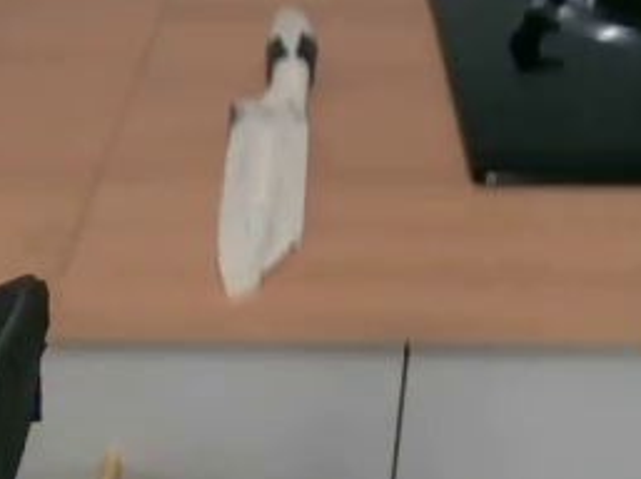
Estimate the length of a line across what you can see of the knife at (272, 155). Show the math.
Actual size ≈ 4.5 cm
Endpoints: (224, 151), (306, 158)
Apparent size = √((306 − 224)² + (158 − 151)²) = 82 px
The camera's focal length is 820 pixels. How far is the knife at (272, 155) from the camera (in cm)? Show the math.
Distance from the camera = focal length × actual size / apparent size = 820 × 4.5 / 82 = 45.0 cm
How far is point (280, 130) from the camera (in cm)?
44.2
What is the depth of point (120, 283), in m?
0.375
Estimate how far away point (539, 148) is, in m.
0.451
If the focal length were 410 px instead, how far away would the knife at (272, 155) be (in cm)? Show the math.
Distance from the camera = focal length × actual size / apparent size = 410 × 4.5 / 82 = 22.5 cm
